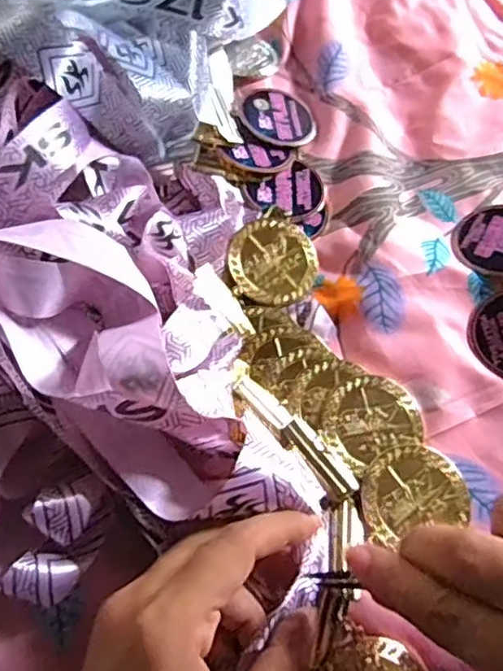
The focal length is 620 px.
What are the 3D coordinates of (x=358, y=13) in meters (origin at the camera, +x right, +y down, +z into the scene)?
(0.077, -0.231, 0.419)

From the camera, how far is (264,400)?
306 mm

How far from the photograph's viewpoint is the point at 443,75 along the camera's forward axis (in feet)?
1.28

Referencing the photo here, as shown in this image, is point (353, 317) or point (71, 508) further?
point (353, 317)

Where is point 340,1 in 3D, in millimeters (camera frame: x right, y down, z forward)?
(64, -240, 420)

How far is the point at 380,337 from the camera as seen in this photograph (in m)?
0.33

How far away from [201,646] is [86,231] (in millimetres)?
177

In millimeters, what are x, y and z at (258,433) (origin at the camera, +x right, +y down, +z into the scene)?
(4, 45, 296)

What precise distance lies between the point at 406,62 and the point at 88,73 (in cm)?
21.5

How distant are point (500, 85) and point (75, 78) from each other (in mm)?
271

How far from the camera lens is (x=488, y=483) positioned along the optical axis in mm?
306

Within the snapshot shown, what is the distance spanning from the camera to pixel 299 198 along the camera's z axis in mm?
363

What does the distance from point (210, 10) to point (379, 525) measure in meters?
0.29

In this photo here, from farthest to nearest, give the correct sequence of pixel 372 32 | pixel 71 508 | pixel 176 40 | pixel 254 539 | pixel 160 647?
pixel 372 32
pixel 176 40
pixel 71 508
pixel 254 539
pixel 160 647

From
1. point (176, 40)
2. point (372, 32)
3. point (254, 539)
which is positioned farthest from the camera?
point (372, 32)

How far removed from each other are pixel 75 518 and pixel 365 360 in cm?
15.7

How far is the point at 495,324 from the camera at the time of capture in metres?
0.33

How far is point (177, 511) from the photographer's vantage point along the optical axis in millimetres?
267

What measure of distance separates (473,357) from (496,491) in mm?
67

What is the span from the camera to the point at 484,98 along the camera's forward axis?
386 millimetres

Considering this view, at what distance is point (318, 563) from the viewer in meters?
0.28

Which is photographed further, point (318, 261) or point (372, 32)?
point (372, 32)

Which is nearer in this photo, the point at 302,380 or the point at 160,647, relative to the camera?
the point at 160,647
